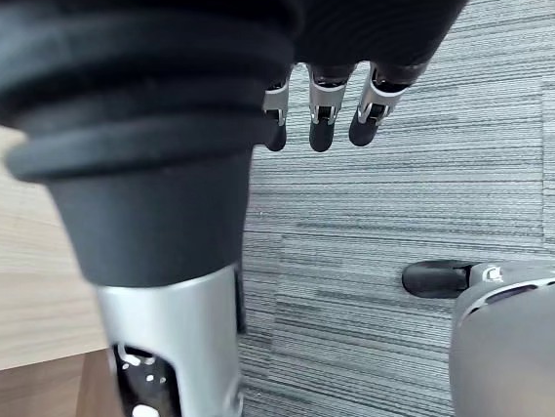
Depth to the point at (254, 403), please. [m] Roughly 0.620 m.
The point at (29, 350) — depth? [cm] Roughly 29.2 cm.
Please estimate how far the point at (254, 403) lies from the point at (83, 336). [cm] Roughly 42.6 cm.
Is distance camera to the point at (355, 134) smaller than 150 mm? No.
